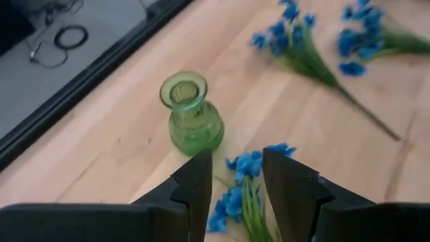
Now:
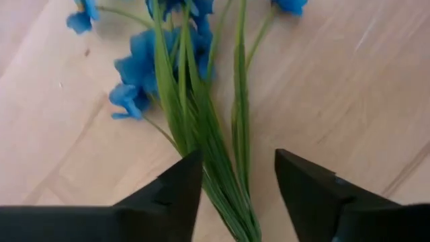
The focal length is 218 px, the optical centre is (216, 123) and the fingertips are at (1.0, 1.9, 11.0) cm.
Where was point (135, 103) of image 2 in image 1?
[223, 222]
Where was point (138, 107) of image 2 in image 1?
[225, 225]
